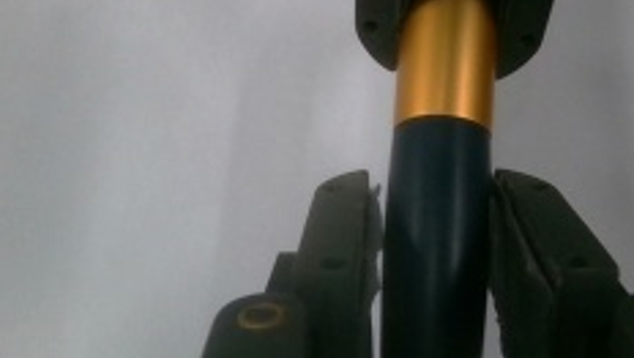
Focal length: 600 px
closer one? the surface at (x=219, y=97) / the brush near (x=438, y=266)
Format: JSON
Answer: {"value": "brush near (x=438, y=266)"}
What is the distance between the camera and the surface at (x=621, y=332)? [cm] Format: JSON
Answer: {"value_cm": 6.0}
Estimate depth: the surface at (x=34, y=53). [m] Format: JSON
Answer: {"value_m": 0.171}
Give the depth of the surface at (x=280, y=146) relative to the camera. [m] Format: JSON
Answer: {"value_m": 0.162}
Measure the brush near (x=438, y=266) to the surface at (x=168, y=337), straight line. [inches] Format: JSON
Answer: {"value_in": 3.4}
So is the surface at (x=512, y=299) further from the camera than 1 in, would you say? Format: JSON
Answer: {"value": true}
